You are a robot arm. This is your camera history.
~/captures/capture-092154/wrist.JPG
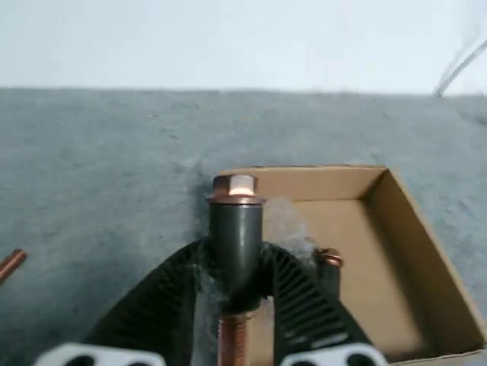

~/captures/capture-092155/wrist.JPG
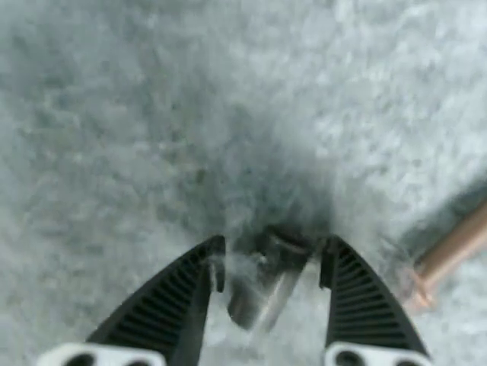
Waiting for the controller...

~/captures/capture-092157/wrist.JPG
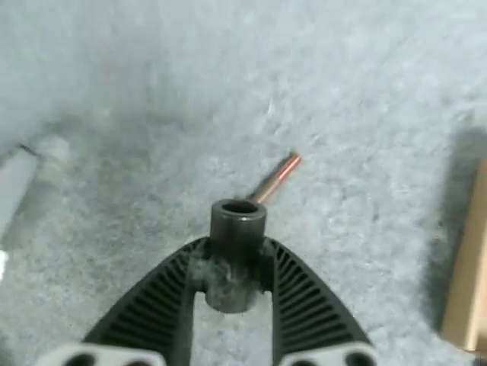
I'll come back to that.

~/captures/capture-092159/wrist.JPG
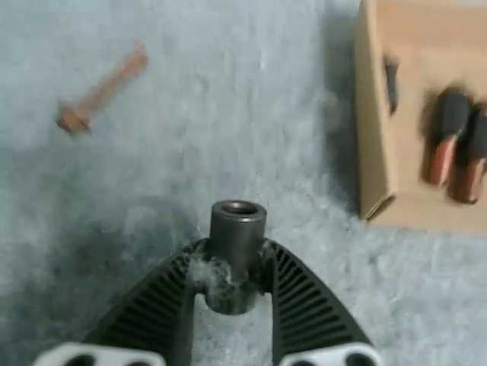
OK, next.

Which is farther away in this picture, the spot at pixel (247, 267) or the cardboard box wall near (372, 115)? the cardboard box wall near (372, 115)
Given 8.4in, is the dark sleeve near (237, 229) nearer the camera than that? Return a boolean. true
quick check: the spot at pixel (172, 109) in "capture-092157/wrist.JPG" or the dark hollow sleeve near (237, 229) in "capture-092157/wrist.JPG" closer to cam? the dark hollow sleeve near (237, 229) in "capture-092157/wrist.JPG"
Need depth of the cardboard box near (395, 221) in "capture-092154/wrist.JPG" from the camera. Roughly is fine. 12in
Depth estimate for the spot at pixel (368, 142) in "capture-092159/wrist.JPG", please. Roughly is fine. 7in
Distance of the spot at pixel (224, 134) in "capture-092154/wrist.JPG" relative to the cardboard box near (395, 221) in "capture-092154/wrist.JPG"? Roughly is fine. 8in
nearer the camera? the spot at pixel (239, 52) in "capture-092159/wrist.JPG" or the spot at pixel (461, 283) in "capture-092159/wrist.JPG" the spot at pixel (461, 283) in "capture-092159/wrist.JPG"
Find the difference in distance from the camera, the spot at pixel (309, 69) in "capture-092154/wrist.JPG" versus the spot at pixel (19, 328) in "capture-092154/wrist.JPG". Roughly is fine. 10in
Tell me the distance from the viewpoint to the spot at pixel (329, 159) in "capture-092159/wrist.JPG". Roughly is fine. 8in
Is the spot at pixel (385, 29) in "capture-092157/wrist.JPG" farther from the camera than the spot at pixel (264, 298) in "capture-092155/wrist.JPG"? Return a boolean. true
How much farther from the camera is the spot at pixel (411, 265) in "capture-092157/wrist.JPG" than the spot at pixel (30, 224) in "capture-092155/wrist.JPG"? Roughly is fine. 6in
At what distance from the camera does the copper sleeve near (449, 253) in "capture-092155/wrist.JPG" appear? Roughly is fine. 5in
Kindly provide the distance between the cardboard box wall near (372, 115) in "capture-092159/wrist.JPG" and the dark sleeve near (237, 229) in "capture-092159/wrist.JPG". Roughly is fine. 5in
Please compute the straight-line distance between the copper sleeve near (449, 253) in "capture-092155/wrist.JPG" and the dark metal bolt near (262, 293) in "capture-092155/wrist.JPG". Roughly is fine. 3in
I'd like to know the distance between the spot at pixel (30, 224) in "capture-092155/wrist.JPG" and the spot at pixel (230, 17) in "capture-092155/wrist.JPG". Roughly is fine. 4in
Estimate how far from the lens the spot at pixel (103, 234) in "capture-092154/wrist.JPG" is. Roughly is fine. 11in
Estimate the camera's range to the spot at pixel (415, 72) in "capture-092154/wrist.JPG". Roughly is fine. 21in
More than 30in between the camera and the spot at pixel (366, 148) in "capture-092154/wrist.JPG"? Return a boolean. false
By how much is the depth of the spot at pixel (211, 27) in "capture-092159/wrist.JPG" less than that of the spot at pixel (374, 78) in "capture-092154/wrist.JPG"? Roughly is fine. 10in
